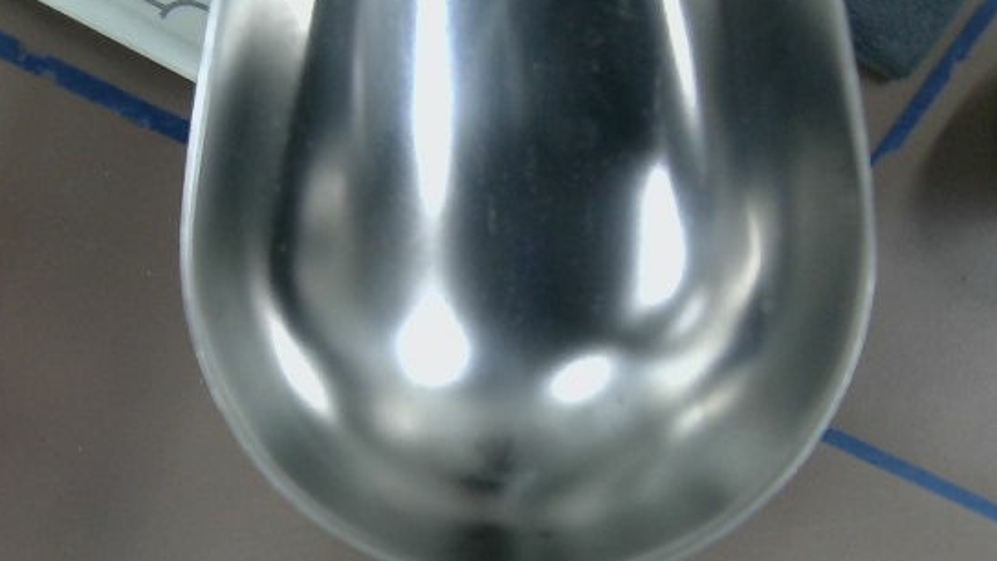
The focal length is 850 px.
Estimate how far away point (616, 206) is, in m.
0.155
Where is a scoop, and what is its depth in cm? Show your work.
Position in the image: (526, 255)
Edges: (208, 383), (847, 383)
Span in the image = 847 - 208 = 639 px
Physical span ~ 11.2 cm
Depth = focal length * physical span / span in the image = 850 * 11.2 / 639 = 14.9 cm
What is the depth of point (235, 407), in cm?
14.1
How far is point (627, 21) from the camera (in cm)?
15.8
